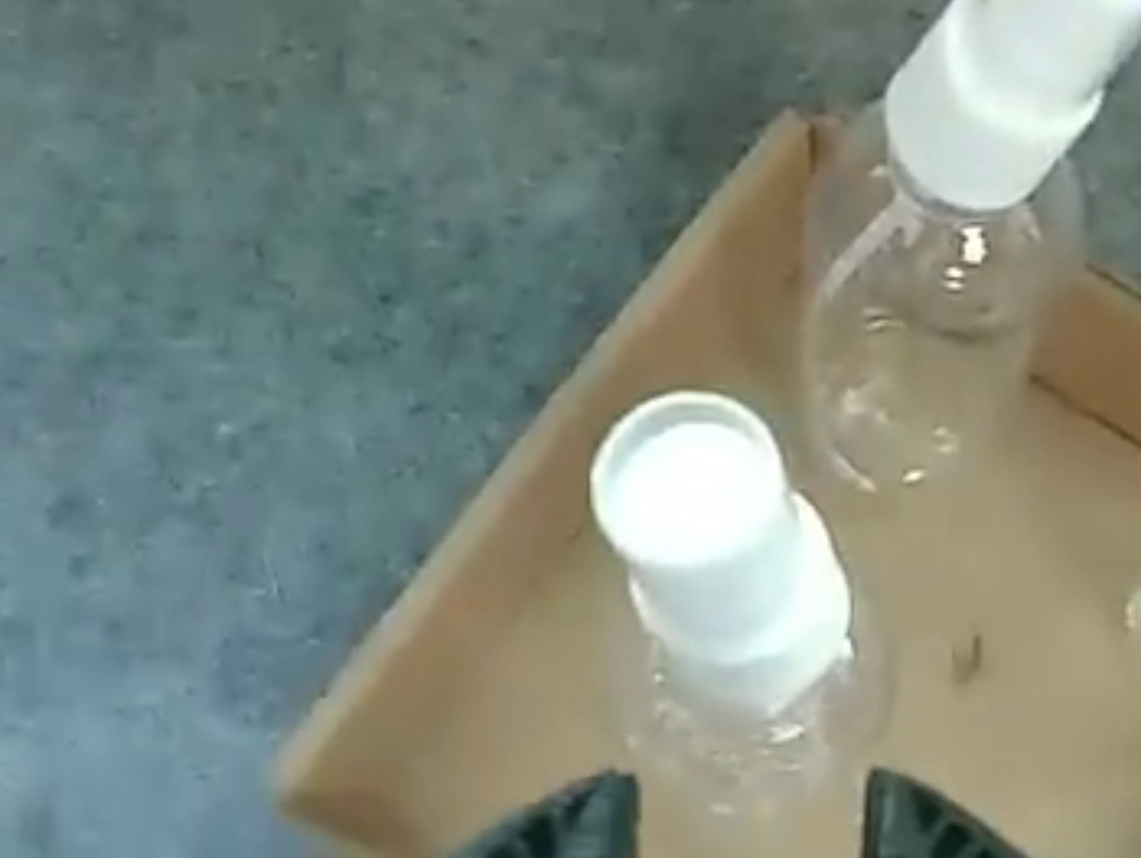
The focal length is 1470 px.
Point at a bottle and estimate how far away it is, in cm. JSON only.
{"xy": [947, 200], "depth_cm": 18.4}
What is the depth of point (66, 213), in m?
0.301
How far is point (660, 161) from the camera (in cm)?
30.6
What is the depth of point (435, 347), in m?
0.294
